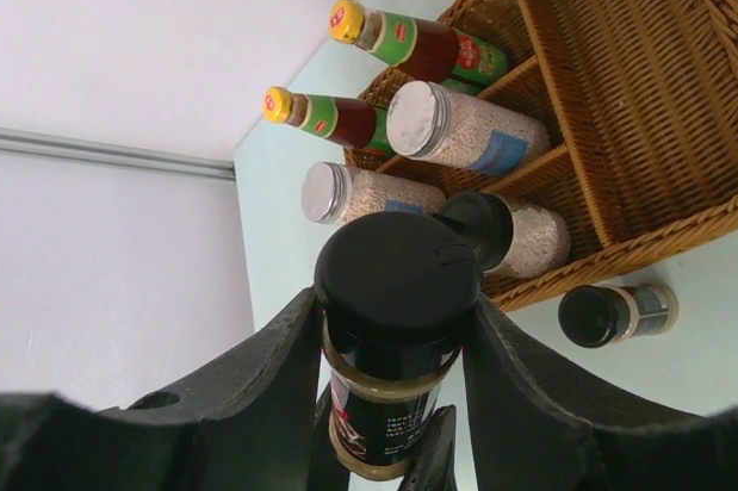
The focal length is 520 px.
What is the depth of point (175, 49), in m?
0.741
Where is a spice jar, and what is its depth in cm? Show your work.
Pixel: (452, 130)
Opposite edges: (455, 167), (478, 98)
Apparent size = √((478 - 455)² + (167 - 98)²) = 73 px
True size ≈ 5.6 cm
Depth = focal length × true size / apparent size = 520 × 5.6 / 73 = 39.9 cm
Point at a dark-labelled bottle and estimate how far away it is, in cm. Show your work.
Pixel: (343, 119)
Opposite edges: (325, 138), (335, 96)
Apparent size = √((335 - 325)² + (138 - 96)²) = 43 px
True size ≈ 4.2 cm
Depth = focal length × true size / apparent size = 520 × 4.2 / 43 = 50.8 cm
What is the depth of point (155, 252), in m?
0.924
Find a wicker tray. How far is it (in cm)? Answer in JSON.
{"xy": [642, 74], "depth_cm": 40.5}
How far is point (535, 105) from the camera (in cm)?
48.3
